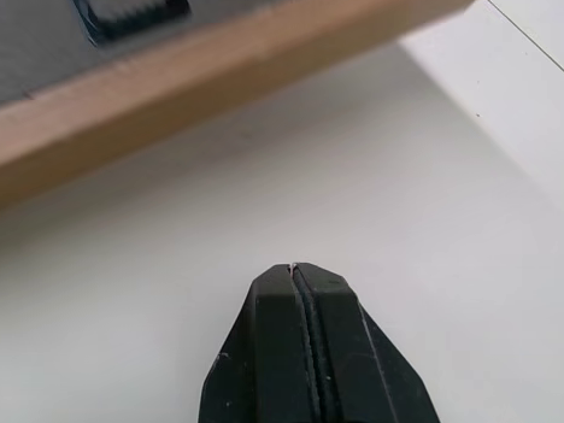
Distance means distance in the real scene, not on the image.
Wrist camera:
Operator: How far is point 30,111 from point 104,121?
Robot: That's roughly 13mm.
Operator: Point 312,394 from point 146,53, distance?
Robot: Around 71mm, point to point.
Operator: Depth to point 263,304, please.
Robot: The depth is 72mm.
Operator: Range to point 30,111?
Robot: Estimated at 86mm.
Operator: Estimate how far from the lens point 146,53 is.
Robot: The depth is 94mm.
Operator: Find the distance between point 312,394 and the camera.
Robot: It's 60mm away.
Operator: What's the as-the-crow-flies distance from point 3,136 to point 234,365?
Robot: Close to 60mm.
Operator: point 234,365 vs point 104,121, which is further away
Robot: Point 104,121, I'd say.
